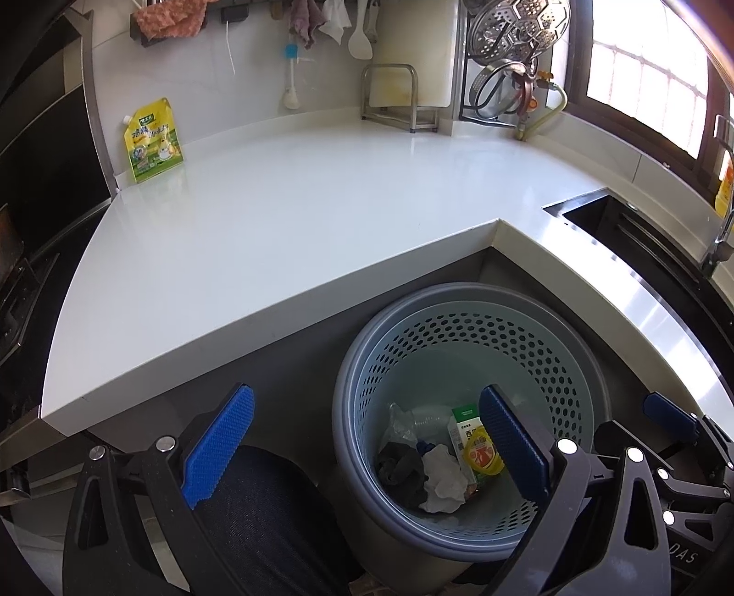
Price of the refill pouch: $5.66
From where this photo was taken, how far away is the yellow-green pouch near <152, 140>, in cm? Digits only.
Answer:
39.9
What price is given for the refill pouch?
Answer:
The refill pouch is priced at $5.66.
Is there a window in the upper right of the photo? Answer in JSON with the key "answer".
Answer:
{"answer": "yes"}
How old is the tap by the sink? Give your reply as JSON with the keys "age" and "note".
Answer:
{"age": null, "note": "The photo can't show how old the tap is."}
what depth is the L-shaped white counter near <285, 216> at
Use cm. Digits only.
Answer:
26.1
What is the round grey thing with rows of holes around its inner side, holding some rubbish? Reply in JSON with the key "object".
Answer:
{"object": "a bin or basket"}
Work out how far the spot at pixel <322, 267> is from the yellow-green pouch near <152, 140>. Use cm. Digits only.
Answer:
58.8
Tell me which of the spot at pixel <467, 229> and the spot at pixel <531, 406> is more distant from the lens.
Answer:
spot at pixel <531, 406>
